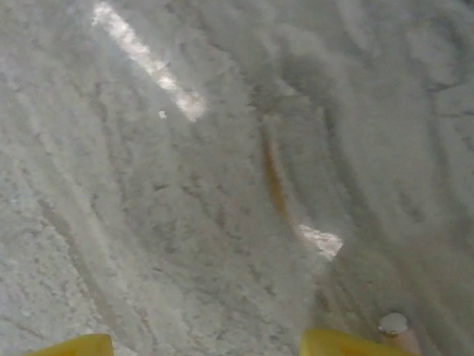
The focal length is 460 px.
left or right to line up w/ the tiny pale earbud @ (394, 325)?
right

In the wrist camera's image, what's the vertical gap between the tiny pale earbud @ (394, 325) and the gripper's pointing direction? Report lengths in cm. Use signs: + is up.
+0.7

